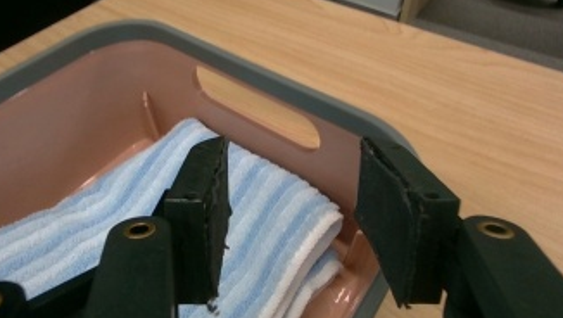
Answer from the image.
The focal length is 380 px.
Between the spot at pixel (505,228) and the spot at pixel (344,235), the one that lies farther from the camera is the spot at pixel (344,235).
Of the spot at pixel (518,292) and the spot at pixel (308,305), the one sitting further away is the spot at pixel (308,305).
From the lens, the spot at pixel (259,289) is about 16 cm away.
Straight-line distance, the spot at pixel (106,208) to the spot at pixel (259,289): 10 cm.
